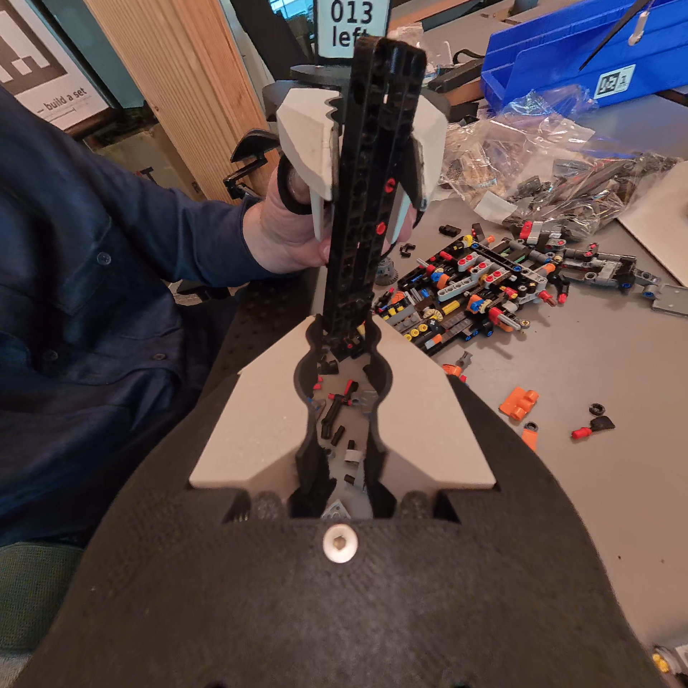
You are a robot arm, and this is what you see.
Which is farther from the spot the photo was taken from, pixel [294, 430] or pixel [37, 237]? -> Pixel [37, 237] is the more distant one.
Which is farther from the spot the photo was taken from, pixel [36, 24] or pixel [277, 300]? -> Pixel [36, 24] is the more distant one.
Which is farther from the spot the photo was taken from, pixel [643, 577] or pixel [106, 134]? -> Pixel [106, 134] is the more distant one.
Camera-to-pixel [637, 344] range, in mm? -> The depth is 213 millimetres.
What is the distance between pixel [637, 344] and pixel [277, 300], measured point to point, in mm? -> Close to 326 millimetres.
What's the 3D distance pixel [643, 577] to pixel [294, 430], in mm? -> Approximately 197 millimetres.
